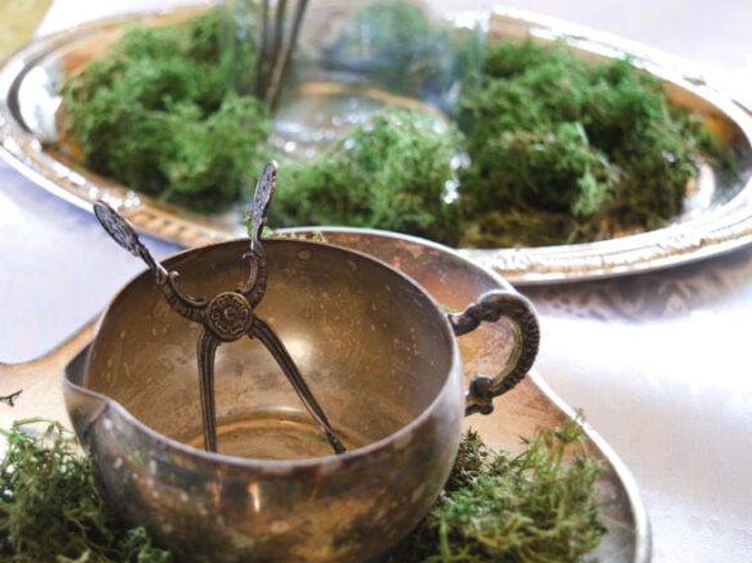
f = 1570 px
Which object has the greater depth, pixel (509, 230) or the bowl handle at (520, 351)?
pixel (509, 230)
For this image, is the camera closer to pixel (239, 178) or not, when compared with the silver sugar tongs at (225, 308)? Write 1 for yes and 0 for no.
0
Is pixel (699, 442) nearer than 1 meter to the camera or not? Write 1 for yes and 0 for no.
1
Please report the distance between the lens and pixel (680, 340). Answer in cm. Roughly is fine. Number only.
57
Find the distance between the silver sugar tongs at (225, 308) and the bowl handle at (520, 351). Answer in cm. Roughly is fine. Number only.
9
